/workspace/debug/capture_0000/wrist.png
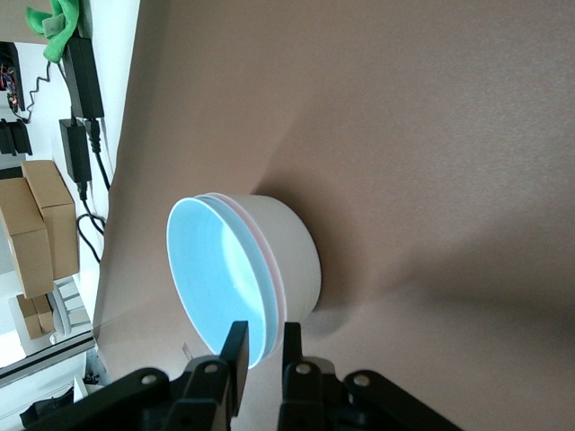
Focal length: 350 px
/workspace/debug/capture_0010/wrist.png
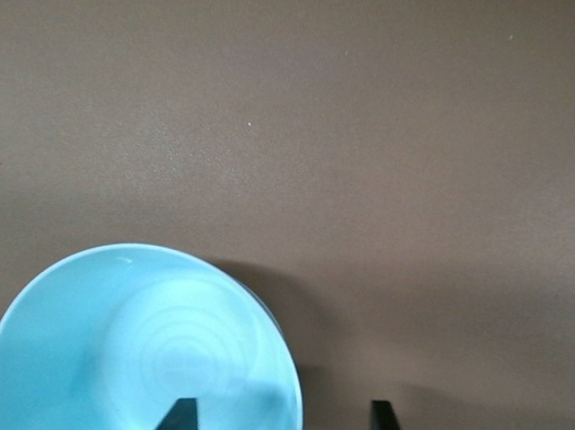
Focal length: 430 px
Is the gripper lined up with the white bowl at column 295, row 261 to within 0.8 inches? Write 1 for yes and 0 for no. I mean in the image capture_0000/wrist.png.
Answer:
0
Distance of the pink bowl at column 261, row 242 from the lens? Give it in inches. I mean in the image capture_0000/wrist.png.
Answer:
Estimated at 8.0 inches.
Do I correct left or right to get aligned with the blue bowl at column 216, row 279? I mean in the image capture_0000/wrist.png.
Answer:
Pretty sure it's left.
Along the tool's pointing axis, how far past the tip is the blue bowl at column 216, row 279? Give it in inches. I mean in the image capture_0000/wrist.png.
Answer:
Estimated 5.0 inches.
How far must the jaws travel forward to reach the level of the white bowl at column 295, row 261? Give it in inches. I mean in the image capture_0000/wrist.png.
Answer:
2.1 inches forward.
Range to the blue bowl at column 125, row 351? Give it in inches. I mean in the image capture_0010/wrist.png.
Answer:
Around 7.6 inches.
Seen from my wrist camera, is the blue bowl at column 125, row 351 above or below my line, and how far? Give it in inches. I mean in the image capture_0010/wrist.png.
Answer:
Offset is 0.7 inches up.
